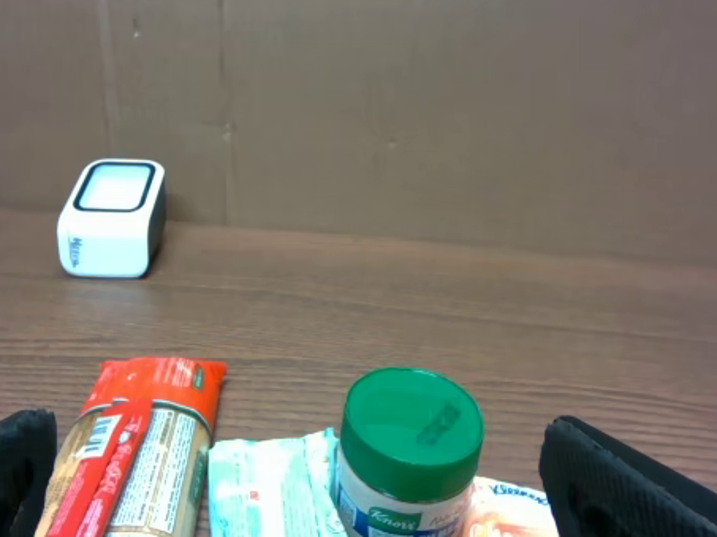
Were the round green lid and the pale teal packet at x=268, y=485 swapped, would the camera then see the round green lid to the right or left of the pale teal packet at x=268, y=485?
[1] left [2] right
[1] left
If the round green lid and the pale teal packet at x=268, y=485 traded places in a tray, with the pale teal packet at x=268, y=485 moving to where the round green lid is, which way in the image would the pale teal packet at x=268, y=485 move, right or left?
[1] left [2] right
[2] right
